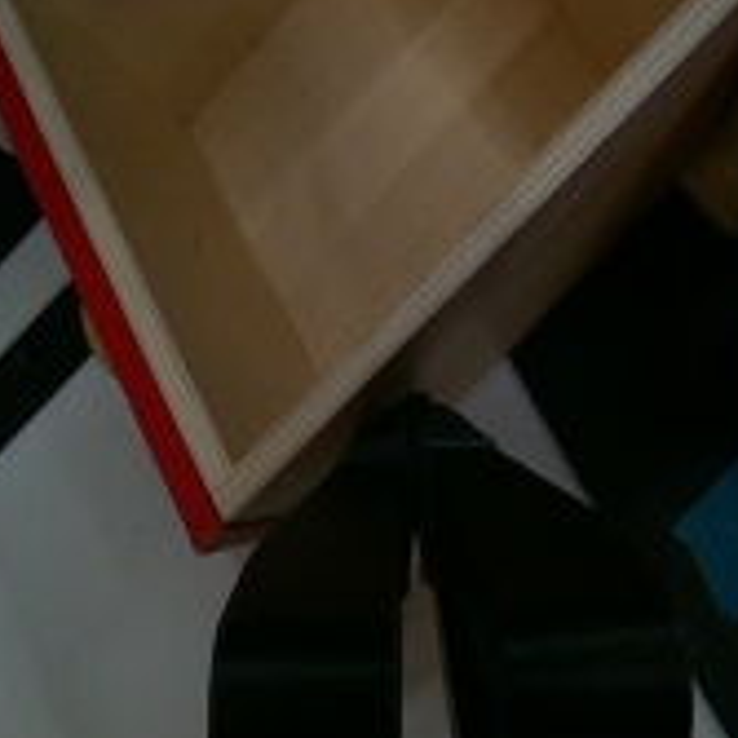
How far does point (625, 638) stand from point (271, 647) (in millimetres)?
37

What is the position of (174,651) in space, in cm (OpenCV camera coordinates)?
(-5.9, 6.4, 21.1)

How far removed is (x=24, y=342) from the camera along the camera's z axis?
0.241m

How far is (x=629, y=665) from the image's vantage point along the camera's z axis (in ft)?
0.234

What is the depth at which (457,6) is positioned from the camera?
210mm

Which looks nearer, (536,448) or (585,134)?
(585,134)

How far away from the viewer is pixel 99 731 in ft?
0.700

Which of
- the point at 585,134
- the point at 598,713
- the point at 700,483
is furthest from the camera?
the point at 700,483

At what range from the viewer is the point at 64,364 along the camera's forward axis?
0.235 meters

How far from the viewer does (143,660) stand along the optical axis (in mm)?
213

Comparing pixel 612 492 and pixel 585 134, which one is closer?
pixel 585 134

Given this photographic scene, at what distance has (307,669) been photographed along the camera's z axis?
7.2 centimetres

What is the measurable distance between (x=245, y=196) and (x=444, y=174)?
0.064 m

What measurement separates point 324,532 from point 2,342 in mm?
197

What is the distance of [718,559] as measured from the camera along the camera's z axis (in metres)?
0.180

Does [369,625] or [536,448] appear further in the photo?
[536,448]

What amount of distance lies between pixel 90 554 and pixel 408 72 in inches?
5.98

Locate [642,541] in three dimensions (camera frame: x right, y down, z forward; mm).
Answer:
(73, 34, 185)

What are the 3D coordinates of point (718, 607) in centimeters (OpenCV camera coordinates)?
(9.0, 4.6, 17.8)

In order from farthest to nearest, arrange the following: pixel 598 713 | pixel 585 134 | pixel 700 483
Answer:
pixel 700 483 → pixel 585 134 → pixel 598 713

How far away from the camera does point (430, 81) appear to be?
0.209 meters

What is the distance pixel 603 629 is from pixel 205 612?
0.524 feet

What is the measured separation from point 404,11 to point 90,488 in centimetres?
15.2
